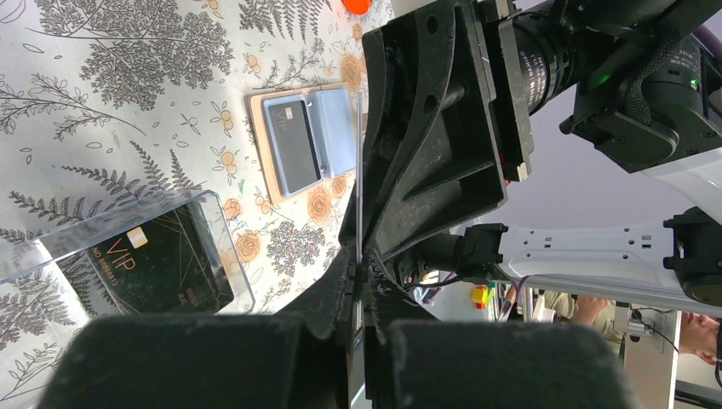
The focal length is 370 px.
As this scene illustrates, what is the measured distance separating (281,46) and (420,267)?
395 millimetres

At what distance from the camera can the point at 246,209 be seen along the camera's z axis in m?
0.336

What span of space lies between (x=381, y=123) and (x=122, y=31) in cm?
19.6

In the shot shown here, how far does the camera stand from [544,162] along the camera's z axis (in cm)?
77.1

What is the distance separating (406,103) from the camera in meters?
0.190

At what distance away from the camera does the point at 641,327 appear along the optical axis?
1.000 meters

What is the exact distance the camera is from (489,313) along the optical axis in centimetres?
99.6

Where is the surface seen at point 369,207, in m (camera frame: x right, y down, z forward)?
(0.004, -0.001, 0.179)

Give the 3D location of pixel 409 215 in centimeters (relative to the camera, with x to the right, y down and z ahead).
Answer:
(2.3, 0.3, 18.1)

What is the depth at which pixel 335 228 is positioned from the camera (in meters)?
0.442

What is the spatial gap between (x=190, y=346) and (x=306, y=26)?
41.5cm

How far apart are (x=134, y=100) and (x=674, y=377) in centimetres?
128.6

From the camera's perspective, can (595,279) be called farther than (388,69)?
Yes

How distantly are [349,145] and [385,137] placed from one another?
0.264 meters

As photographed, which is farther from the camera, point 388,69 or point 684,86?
point 684,86

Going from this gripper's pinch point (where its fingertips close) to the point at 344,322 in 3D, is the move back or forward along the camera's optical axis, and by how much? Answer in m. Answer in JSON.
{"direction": "back", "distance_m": 0.074}

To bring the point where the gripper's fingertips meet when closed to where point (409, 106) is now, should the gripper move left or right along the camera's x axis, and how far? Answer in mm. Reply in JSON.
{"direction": "right", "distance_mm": 26}

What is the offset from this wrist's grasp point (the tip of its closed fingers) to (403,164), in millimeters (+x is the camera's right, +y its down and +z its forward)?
(21, -39, 20)

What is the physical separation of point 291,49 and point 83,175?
0.226 meters

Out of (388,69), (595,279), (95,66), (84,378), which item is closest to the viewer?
(84,378)

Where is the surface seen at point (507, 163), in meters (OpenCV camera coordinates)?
(0.076, -0.024, 0.191)

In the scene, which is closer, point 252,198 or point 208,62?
point 208,62

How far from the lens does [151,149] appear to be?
26.4cm

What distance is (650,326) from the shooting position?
985mm

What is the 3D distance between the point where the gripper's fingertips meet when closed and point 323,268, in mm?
285

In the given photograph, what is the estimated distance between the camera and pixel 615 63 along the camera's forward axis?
217 millimetres

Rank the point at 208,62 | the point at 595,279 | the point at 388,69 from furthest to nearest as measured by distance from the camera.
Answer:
1. the point at 595,279
2. the point at 208,62
3. the point at 388,69
